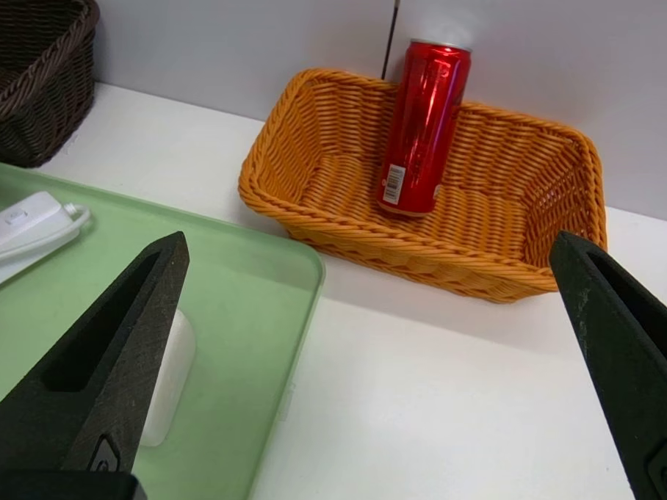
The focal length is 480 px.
Q1. Determine the length of the red can.
[1] 314 millimetres
[2] 146 millimetres
A1. 2

Q2. What gripper opening do I need for the red can?
[1] 55 millimetres
[2] 37 millimetres
A2. 1

Q3. Compare the white power strip seen at [37, 217] with the orange basket: which one is closer to the camera?
[1] the white power strip
[2] the orange basket
A3. 1

